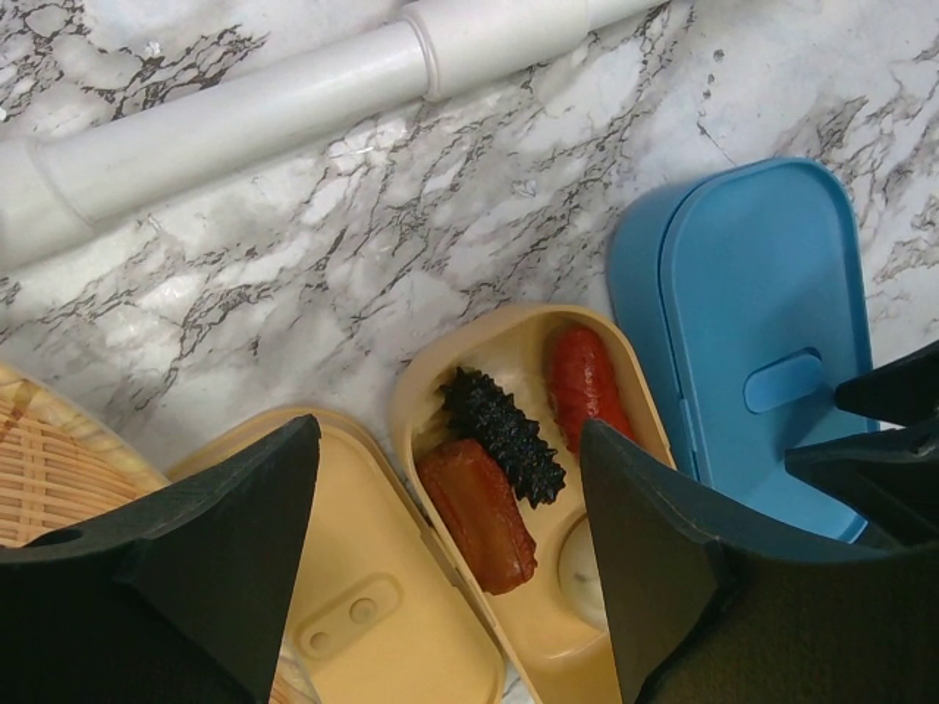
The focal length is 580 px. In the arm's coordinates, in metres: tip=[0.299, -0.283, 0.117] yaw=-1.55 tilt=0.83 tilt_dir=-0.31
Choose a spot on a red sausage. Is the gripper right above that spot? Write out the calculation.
Red sausage: at (581, 382)
Spot straight below the gripper: (378, 380)
Error right in the image: about 0.079 m
Error up in the image: about -0.001 m
Image right, in the arm's axes = (cos(yaw), sin(yaw)) = (cos(-1.55), sin(-1.55)) = (0.021, -1.000)
Image up, in the arm's axes = (-sin(yaw), cos(yaw)) = (1.000, 0.021)
Move = error right * image right + error up * image up = 0.079 * (0.021, -1.000) + (-0.001) * (1.000, 0.021) = (0.001, -0.079) m
Target = tip + move = (0.299, -0.283) + (0.001, -0.079) = (0.300, -0.362) m
Distance to move = sqrt(0.001^2 + (-0.079)^2) = 0.079 m
Lined up (within 0.02 m)? 0.079 >= 0.02, so no
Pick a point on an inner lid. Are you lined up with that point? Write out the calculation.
Inner lid: at (760, 263)
Spot straight below the gripper: (378, 380)
Error right in the image: about 0.153 m
Error up in the image: about 0.049 m
Image right, in the arm's axes = (cos(yaw), sin(yaw)) = (cos(-1.55), sin(-1.55)) = (0.021, -1.000)
Image up, in the arm's axes = (-sin(yaw), cos(yaw)) = (1.000, 0.021)
Move = error right * image right + error up * image up = 0.153 * (0.021, -1.000) + 0.049 * (1.000, 0.021) = (0.052, -0.152) m
Target = tip + move = (0.299, -0.283) + (0.052, -0.152) = (0.351, -0.435) m
Distance to move = sqrt(0.052^2 + (-0.152)^2) = 0.161 m
Lined up (within 0.02 m)? 0.161 >= 0.02, so no
